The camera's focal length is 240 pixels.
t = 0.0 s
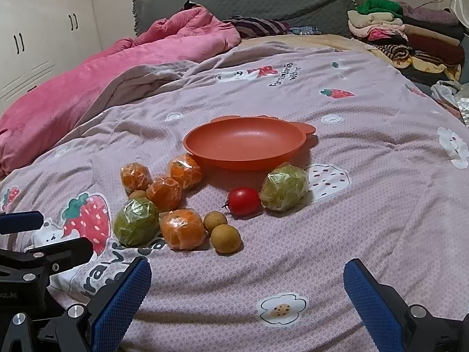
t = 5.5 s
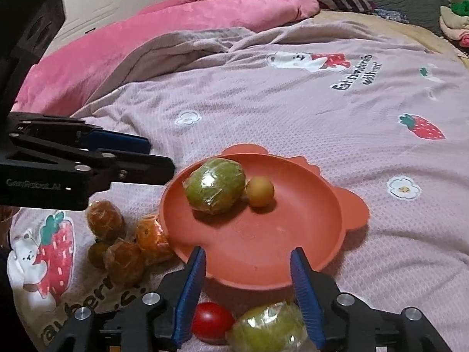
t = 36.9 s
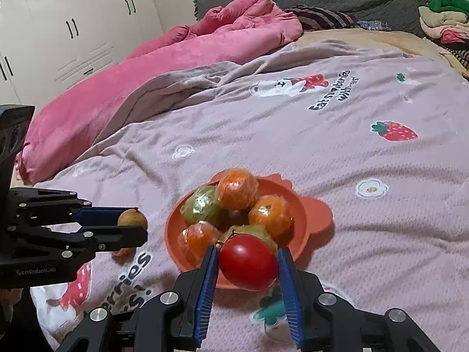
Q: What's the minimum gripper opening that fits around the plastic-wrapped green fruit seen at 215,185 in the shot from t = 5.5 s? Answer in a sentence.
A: A grasp on the plastic-wrapped green fruit seen at 215,185 in the shot from t = 5.5 s requires a jaw opening of about 55 mm.
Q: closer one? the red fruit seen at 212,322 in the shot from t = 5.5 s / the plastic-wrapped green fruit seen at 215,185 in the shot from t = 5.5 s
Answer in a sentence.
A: Weighing the red fruit seen at 212,322 in the shot from t = 5.5 s against the plastic-wrapped green fruit seen at 215,185 in the shot from t = 5.5 s for camera distance, the nearer is the red fruit.
